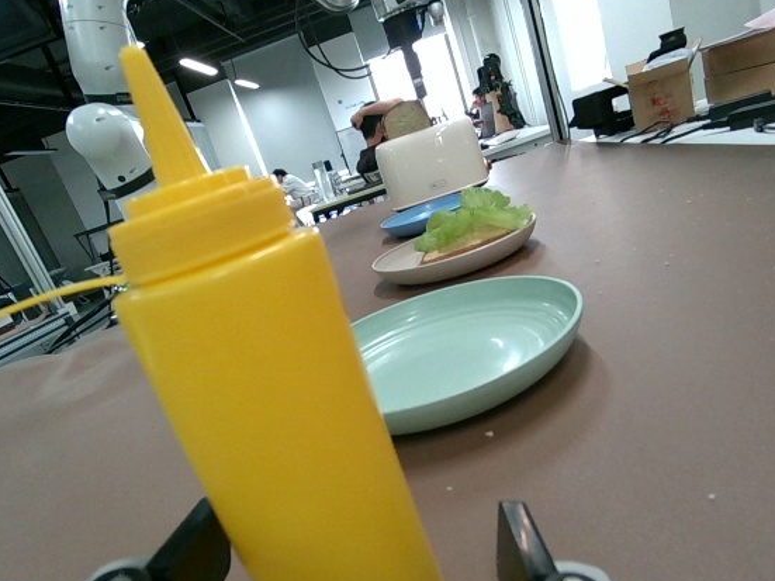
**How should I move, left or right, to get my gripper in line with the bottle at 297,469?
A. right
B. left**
B

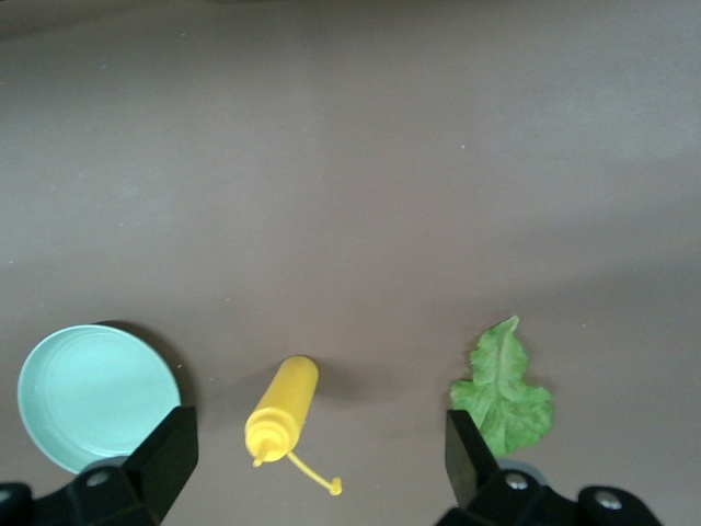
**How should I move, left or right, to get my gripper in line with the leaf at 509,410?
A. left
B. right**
B

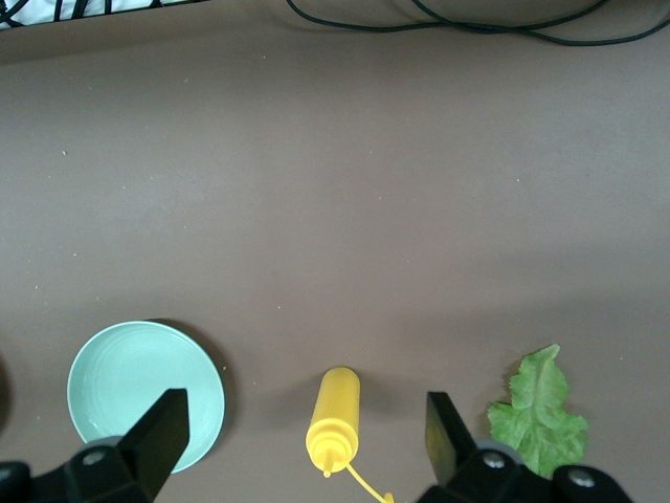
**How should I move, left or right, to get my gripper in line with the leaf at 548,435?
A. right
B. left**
A

